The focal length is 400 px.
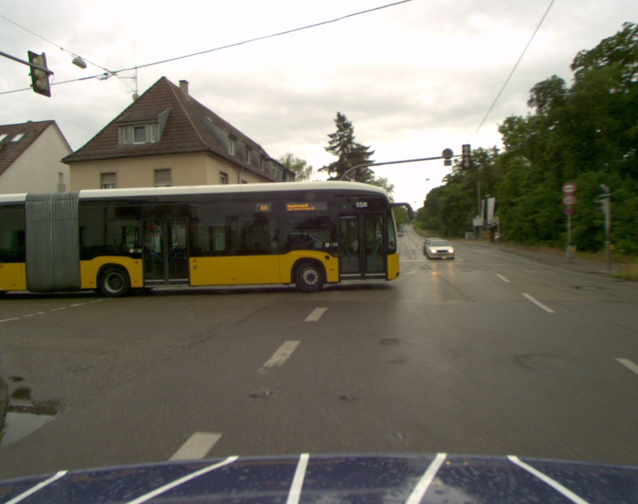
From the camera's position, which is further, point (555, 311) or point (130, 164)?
point (130, 164)

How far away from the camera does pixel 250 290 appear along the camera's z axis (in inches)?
559

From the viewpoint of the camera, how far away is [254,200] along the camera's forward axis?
39.2 feet

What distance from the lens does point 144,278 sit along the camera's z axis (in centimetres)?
1205

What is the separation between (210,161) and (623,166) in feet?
126

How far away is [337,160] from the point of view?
65.0 meters

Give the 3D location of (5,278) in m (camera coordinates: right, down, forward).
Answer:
(-9.69, 0.80, 12.09)

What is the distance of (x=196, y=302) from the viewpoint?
11.5 m

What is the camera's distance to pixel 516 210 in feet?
150

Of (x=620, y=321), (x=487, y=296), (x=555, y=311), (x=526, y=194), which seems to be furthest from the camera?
(x=526, y=194)

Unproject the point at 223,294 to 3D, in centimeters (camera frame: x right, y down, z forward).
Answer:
(-320, 141, 1325)

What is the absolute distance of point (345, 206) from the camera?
11.9 meters

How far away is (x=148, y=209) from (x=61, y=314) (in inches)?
147

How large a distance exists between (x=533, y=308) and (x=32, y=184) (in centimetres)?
3492

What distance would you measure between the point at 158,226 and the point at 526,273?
14514mm

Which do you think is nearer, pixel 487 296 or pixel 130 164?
pixel 487 296

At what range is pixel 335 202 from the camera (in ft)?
39.0

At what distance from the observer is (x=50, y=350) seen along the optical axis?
660 centimetres

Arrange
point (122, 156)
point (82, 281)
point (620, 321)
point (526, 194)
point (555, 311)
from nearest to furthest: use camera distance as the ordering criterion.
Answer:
point (620, 321) → point (555, 311) → point (82, 281) → point (122, 156) → point (526, 194)

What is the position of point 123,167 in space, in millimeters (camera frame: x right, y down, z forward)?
(-12827, -5497, 25913)

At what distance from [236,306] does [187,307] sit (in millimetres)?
1326

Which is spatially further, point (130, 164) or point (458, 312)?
point (130, 164)

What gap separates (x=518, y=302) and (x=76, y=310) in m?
11.0
